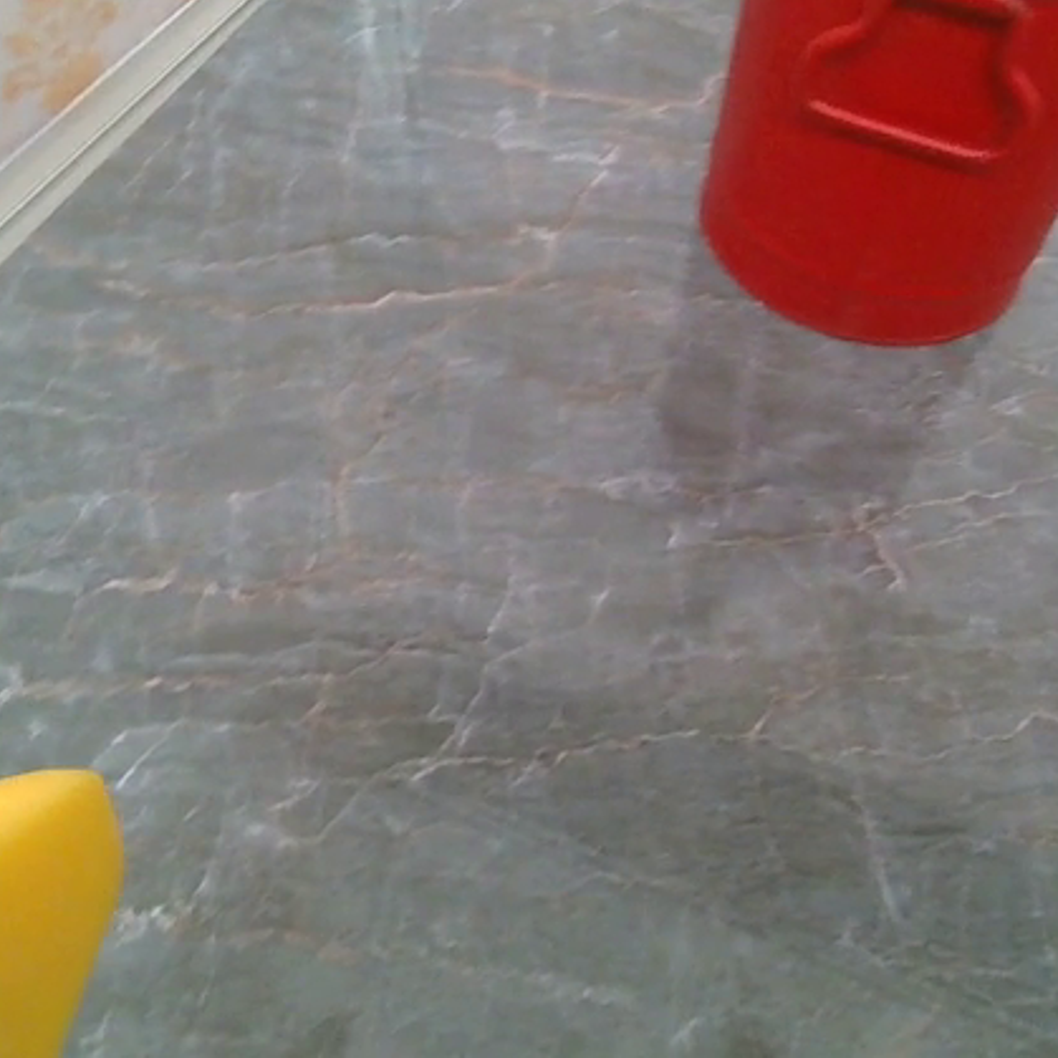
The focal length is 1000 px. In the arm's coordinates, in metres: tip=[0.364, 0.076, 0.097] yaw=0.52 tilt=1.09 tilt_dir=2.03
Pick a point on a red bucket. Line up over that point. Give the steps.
Red bucket: at (950, 74)
Where the gripper would land: (558, 976)
Gap right in the picture ≈ 0.067 m
Gap up in the picture ≈ 0.140 m
Picture right, in the arm's axes = (cos(yaw), sin(yaw)) = (cos(0.52), sin(0.52)) = (0.868, 0.497)
Picture up, in the arm's axes = (-sin(yaw), cos(yaw)) = (-0.497, 0.868)
Move = gap right * picture right + gap up * picture up = 0.067 * (0.868, 0.497) + 0.140 * (-0.497, 0.868) = (-0.011, 0.155) m
New position = tip + move = (0.364, 0.076) + (-0.011, 0.155) = (0.353, 0.231) m
Length of the move = sqrt((-0.011)^2 + 0.155^2) = 0.155 m
Lined up to begin with (within 0.02 m)? 0.155 >= 0.02, so no
